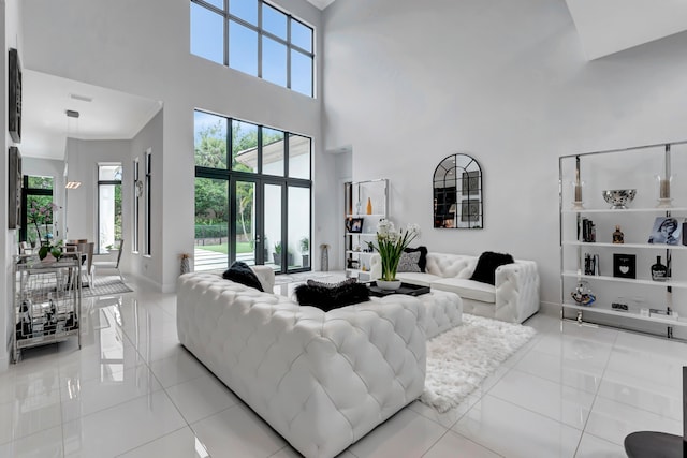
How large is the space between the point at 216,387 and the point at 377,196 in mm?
5038

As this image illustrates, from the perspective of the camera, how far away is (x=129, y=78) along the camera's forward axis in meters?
5.24

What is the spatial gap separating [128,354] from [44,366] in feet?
1.98

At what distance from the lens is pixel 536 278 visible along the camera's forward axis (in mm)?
4344

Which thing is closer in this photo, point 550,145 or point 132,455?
point 132,455

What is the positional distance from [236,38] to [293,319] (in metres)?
6.92

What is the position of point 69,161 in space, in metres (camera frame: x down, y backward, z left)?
(-1.60, -7.82, 6.49)

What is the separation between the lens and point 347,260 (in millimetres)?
7391

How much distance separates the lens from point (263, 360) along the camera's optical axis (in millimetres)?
1877

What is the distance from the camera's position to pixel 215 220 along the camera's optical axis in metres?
6.53

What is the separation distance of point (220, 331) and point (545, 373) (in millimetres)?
2571

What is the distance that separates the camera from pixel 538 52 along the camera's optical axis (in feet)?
15.0

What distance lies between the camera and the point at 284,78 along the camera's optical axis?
760cm

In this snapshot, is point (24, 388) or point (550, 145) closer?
point (24, 388)

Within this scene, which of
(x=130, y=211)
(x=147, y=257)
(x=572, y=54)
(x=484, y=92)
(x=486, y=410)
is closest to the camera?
(x=486, y=410)

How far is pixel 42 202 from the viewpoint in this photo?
10312mm

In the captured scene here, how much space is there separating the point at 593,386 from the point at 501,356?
66cm

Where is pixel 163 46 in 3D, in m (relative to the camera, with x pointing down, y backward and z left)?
(-3.08, -5.58, 3.03)

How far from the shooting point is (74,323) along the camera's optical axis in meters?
3.24

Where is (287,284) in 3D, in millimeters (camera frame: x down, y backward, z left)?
(1055, -6254, 1066)

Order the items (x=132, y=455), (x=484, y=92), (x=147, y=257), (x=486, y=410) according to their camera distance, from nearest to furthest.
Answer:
(x=132, y=455) → (x=486, y=410) → (x=484, y=92) → (x=147, y=257)

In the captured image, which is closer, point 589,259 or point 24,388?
point 24,388

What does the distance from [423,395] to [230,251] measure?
5.36 meters
